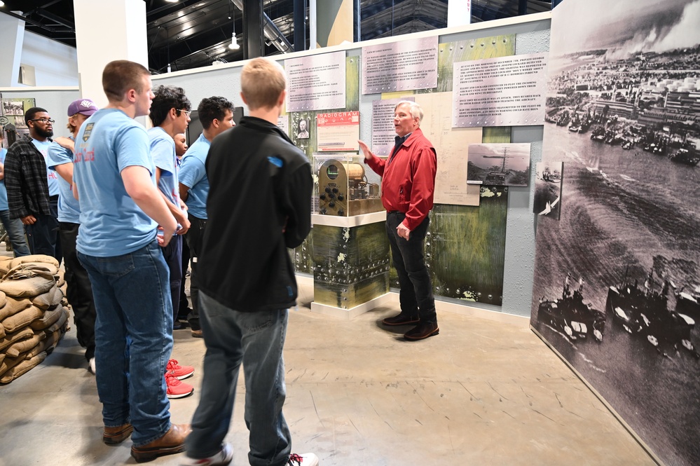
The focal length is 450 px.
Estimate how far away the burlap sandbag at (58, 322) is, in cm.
343.9
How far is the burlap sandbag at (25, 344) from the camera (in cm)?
289.3
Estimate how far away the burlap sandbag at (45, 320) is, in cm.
317.2
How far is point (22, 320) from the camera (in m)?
2.86
